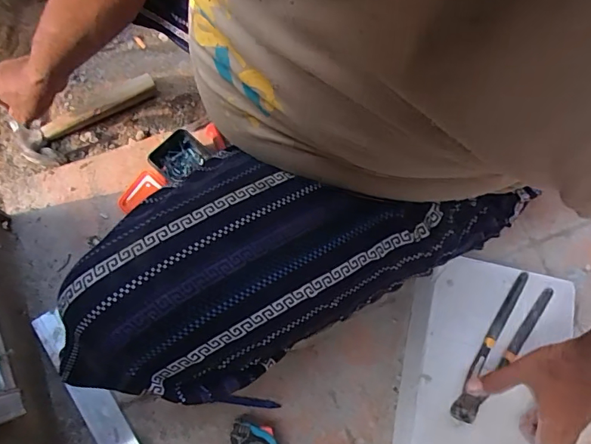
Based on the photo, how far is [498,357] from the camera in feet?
2.099

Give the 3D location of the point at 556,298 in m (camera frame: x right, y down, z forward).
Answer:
(0.353, 0.106, 0.667)

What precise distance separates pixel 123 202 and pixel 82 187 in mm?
81

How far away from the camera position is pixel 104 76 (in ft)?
2.584

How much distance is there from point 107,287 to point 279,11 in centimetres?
21.5

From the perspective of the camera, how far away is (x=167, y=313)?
0.317 meters

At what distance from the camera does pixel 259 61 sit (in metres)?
0.302

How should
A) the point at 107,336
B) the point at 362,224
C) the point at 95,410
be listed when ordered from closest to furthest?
the point at 107,336 < the point at 362,224 < the point at 95,410

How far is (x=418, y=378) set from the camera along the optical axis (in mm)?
634

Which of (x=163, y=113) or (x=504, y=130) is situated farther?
(x=163, y=113)

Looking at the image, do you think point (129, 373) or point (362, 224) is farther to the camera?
point (362, 224)

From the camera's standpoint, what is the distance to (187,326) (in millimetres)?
323

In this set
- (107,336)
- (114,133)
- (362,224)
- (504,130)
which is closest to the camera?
(504,130)

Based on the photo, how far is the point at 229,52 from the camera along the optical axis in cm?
34.9

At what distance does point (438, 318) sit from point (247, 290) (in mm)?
399

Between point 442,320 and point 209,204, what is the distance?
425mm

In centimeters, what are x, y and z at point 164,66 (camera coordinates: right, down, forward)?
(-24.1, -28.1, 82.3)

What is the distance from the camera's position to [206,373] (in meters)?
0.360

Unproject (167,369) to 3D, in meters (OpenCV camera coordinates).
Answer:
(-0.099, 0.113, 0.338)

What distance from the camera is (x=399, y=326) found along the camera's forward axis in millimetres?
715

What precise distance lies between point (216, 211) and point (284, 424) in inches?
16.82

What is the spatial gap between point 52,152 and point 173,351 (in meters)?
0.557

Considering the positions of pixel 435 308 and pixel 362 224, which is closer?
pixel 362 224
